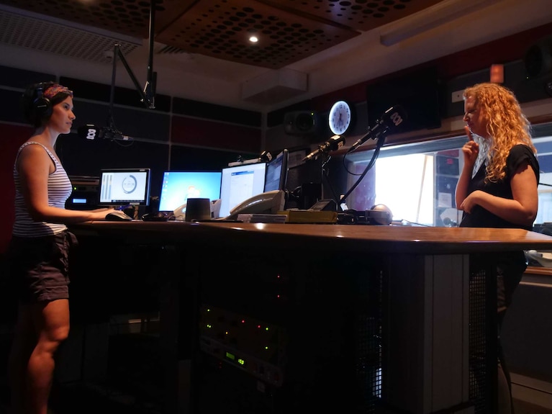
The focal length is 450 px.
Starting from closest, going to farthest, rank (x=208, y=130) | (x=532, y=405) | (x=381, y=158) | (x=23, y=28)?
(x=532, y=405)
(x=23, y=28)
(x=381, y=158)
(x=208, y=130)

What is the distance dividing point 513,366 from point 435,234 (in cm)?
241

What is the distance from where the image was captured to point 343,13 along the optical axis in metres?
2.59

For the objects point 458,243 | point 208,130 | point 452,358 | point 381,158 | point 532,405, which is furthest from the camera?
point 208,130

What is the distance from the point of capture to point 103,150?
4.28 metres

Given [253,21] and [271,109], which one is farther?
[271,109]

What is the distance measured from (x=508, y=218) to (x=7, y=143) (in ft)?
13.0

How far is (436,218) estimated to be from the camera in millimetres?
3710

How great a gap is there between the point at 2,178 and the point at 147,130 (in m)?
1.36

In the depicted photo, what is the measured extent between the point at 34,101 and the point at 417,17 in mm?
2614

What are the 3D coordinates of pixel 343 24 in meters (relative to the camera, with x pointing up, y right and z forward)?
(1.13, 0.42, 2.76)

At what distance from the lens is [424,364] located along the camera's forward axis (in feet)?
2.58

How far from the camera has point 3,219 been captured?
12.7ft

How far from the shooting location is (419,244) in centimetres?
61

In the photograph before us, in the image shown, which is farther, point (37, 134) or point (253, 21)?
point (253, 21)

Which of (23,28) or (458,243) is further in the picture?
(23,28)

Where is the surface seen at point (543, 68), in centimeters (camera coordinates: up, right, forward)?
(75, 144, 238)

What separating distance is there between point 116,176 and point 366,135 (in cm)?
214

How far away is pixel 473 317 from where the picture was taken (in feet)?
3.80

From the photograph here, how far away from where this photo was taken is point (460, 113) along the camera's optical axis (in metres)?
3.06

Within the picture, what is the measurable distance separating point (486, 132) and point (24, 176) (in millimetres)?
1838

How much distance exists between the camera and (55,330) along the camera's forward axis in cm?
169

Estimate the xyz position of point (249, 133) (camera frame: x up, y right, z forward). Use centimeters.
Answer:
(85, -31, 518)
